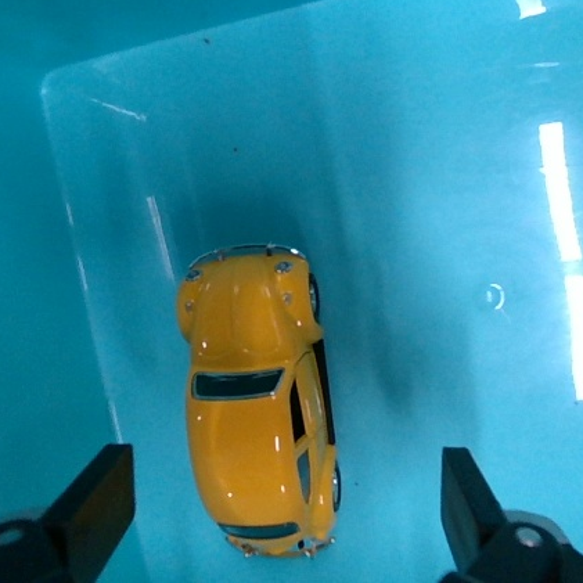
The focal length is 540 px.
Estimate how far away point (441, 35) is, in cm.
17.1
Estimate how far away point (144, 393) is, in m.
0.20
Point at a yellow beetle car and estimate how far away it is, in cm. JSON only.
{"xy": [258, 392], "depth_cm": 14.6}
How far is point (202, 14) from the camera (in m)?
0.17
